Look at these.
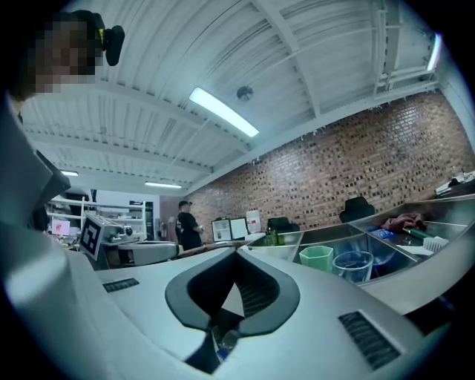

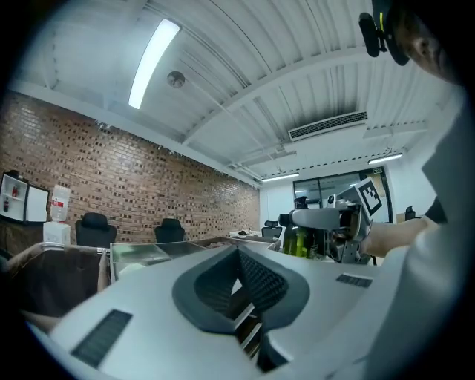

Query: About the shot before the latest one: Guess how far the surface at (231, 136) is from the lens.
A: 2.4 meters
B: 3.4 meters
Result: B
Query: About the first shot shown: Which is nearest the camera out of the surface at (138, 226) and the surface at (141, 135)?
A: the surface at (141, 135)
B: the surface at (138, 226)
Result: A
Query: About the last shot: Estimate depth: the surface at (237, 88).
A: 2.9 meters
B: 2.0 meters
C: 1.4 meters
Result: B
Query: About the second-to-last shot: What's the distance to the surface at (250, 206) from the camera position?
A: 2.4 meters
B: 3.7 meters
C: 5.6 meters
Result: B
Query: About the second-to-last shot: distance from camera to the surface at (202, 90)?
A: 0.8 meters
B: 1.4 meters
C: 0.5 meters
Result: B
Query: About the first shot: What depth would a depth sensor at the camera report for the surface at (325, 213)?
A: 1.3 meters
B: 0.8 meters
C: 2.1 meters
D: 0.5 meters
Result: C
